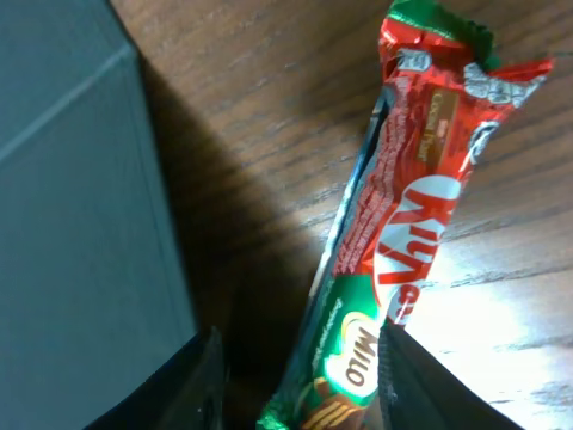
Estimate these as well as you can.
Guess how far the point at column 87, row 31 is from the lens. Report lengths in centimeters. 12.4
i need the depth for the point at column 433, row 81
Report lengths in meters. 0.075
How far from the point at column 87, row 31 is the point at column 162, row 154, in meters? 0.044
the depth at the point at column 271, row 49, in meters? 0.110
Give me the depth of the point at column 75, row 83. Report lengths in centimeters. 13.2
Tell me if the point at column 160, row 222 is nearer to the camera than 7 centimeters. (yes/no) No
